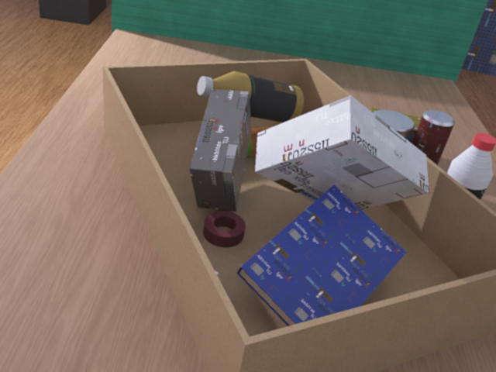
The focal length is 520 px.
[request] distance from camera to the bottle at 261,94?
1) 0.42 metres
2) 0.85 metres
[reply] 2
[request] What's the 3D distance the book at 322,261 to the spot at 267,322?
1) 0.18 metres
2) 0.10 metres
[reply] 2
[request] Work out how far the book at 322,261 is from the camera's viewpoint.
1) 0.64 metres
2) 0.92 metres
[reply] 1
[request] Which is closest to the camera between the box at 342,156 and the spot at 310,351?
1) the box at 342,156
2) the spot at 310,351
[reply] 2
[request] Estimate depth: the spot at 380,252.
1) 3.17 metres
2) 1.89 metres
3) 0.68 metres
4) 1.13 metres
[reply] 3
[request] In terms of depth, which comes first from the camera: the spot at 267,322 or the spot at 170,111?
1) the spot at 267,322
2) the spot at 170,111
[reply] 1
